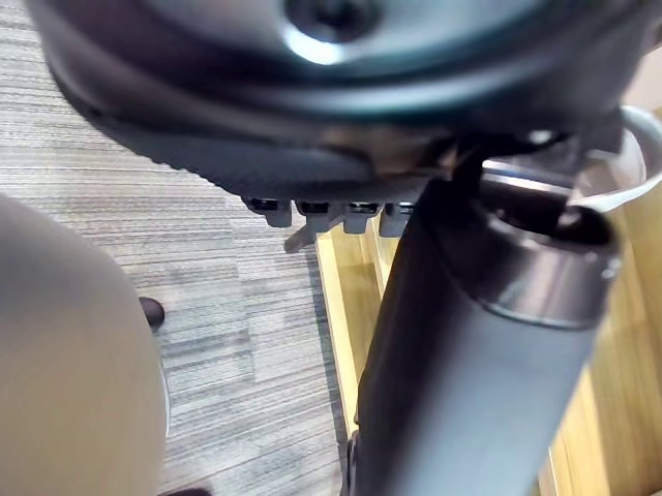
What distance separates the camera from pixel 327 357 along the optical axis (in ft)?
1.991

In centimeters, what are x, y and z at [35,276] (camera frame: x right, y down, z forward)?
(-14.1, 0.6, 13.8)

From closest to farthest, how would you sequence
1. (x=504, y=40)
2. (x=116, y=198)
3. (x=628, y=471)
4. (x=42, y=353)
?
(x=504, y=40) < (x=42, y=353) < (x=628, y=471) < (x=116, y=198)

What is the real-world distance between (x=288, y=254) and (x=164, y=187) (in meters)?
0.234

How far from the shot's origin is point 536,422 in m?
0.043

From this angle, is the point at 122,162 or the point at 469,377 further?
the point at 122,162

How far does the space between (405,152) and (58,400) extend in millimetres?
171

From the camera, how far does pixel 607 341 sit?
0.265 meters

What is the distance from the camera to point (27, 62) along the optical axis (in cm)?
44.2

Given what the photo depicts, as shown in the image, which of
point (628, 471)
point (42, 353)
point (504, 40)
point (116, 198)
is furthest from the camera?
point (116, 198)

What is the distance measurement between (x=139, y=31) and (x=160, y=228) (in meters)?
0.540

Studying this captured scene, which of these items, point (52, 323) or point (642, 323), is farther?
point (642, 323)

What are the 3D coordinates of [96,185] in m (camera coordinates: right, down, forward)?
(-0.379, -0.118, 0.469)

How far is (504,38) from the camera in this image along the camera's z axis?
0.035 meters

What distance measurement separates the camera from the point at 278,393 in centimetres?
55.8

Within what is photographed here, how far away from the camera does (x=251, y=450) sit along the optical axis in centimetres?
52.6

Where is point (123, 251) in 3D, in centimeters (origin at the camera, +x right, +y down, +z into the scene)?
(-34.3, -1.7, 47.7)

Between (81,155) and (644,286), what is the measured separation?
2.428 ft

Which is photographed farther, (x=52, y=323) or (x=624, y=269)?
(x=624, y=269)

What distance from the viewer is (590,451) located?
0.774 feet

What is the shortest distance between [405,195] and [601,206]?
25.4cm

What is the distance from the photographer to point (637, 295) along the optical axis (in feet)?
0.973

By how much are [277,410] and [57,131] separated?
566 millimetres
